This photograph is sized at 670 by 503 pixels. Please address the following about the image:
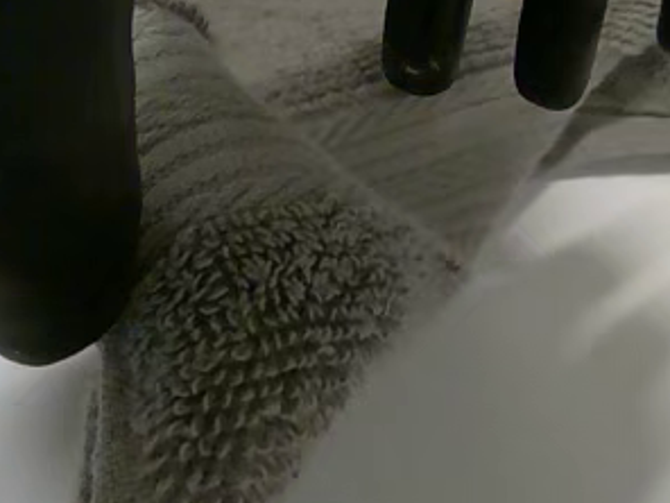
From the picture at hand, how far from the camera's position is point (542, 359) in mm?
304

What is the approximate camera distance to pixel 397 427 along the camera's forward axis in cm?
27.7

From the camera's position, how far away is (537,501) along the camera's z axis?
0.875 feet

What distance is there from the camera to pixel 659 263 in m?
0.345

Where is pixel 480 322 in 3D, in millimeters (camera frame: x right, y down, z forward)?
(51, 25, 310)

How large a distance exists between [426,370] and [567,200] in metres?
0.110

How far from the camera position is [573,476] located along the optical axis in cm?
27.5

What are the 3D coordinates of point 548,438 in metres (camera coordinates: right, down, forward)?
(0.069, 0.061, 0.283)

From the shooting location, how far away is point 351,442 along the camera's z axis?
27.1cm

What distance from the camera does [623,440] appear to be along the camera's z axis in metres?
0.287

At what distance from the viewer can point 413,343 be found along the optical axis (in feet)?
0.983

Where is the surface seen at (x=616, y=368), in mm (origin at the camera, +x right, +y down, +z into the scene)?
(100, 41, 307)

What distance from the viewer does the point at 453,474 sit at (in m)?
0.269
